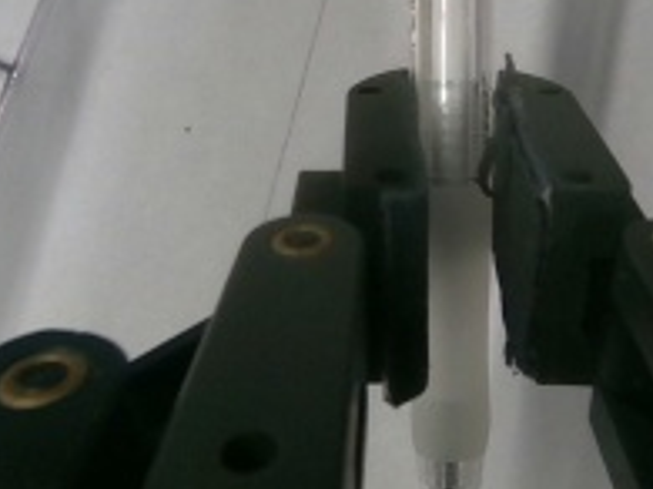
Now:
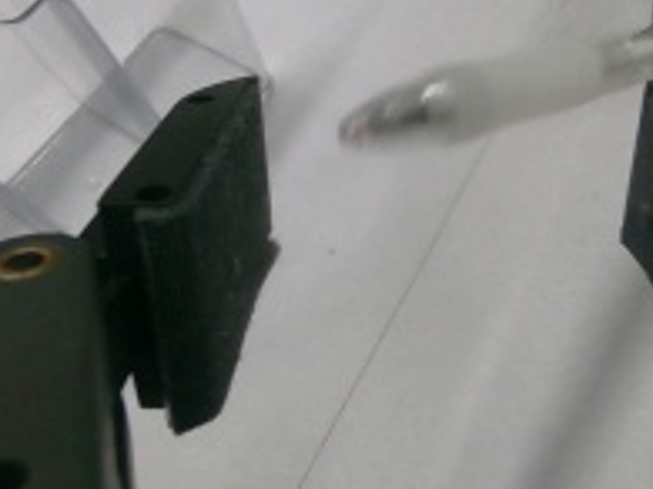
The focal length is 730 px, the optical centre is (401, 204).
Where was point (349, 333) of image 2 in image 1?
[228, 219]
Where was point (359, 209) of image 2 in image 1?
[208, 68]
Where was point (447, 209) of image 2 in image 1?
[307, 42]
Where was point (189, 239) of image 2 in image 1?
on the gripper
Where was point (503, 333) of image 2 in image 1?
hidden
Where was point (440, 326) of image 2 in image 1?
hidden
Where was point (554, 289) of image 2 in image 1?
hidden
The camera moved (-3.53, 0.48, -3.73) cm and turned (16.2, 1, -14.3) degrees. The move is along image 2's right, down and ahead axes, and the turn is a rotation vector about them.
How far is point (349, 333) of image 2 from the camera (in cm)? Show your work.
In image 1: (228, 219)
Lens distortion: small
With the camera's turn undone = (228, 219) rotated by (-16.2, -1, 14.3) degrees = (183, 383)
Disparity in x = 183 - 349 = -166 px
Pixels from centre = 183 - 401 = -218 px
Depth = (focal length · move right - pixels from centre · move ahead) / disparity = (730 · (-3.53) - (-218) · (-3.73)) / (-166) = (-2576.9 - 813.14) / (-166) = -3390.04 / (-166) = 20.4 cm
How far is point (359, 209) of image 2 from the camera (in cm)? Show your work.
In image 1: (208, 68)
Lens distortion: small
With the camera's turn undone = (208, 68) rotated by (-16.2, -1, 14.3) degrees = (212, 230)
Disparity in x = 212 - 359 = -147 px
Pixels from centre = 212 - 401 = -189 px
Depth = (focal length · move right - pixels from centre · move ahead) / disparity = (730 · (-3.53) - (-189) · (-3.73)) / (-147) = (-2576.9 - 704.97) / (-147) = -3281.87 / (-147) = 22.3 cm
